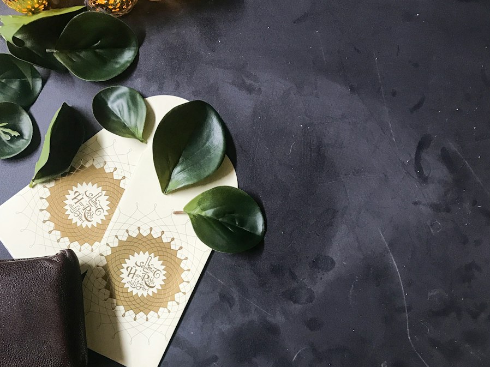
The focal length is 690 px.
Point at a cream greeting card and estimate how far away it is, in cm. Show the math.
Position in the image: (145, 266)
Edge pixels: (121, 362), (184, 100)
Apparent size = √((184 - 121)² + (362 - 100)²) = 269 px
Actual size ≈ 17.2 cm
Depth = focal length × actual size / apparent size = 690 × 17.2 / 269 = 44.1 cm
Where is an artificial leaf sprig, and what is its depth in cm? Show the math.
Position in the image: (189, 145)
Edge pixels: (166, 192), (207, 103)
Apparent size = √((207 - 166)² + (192 - 103)²) = 98 px
Actual size ≈ 6.2 cm
Depth = focal length × actual size / apparent size = 690 × 6.2 / 98 = 43.7 cm
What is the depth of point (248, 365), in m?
0.438
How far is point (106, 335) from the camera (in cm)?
44.0
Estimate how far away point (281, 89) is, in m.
0.439
